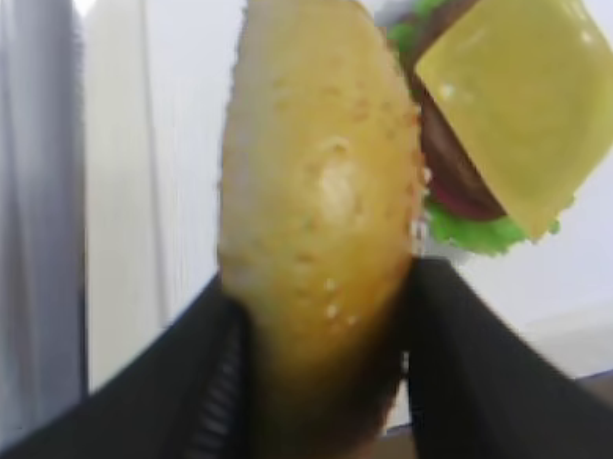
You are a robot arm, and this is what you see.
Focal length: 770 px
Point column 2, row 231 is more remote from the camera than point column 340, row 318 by 148 millimeters.
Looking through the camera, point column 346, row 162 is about 100 millimeters away.
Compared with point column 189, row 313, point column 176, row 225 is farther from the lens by 177 millimeters.
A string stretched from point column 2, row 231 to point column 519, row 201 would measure 185 millimeters.
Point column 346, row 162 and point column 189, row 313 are 28 millimeters apart.
